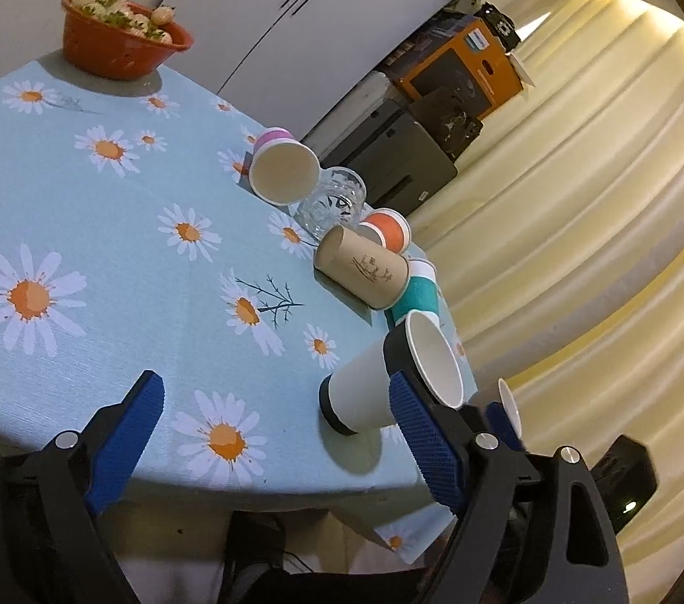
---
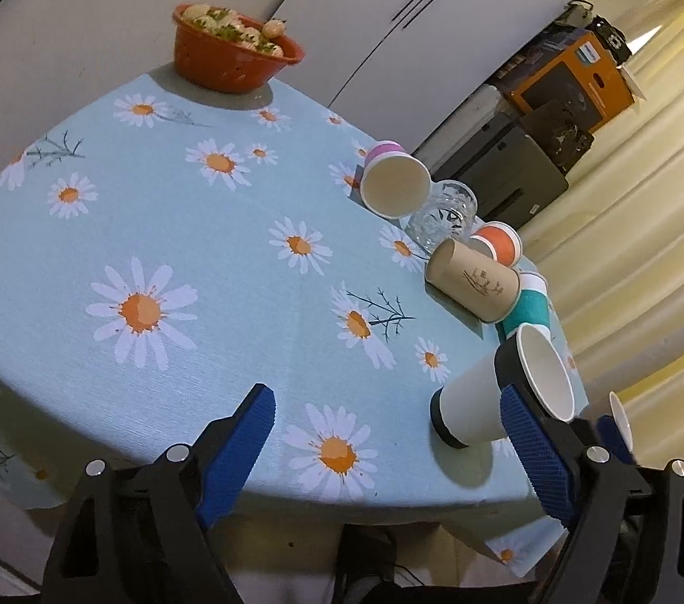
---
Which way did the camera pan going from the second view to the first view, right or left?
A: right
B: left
A
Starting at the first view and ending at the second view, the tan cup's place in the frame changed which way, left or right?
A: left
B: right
B
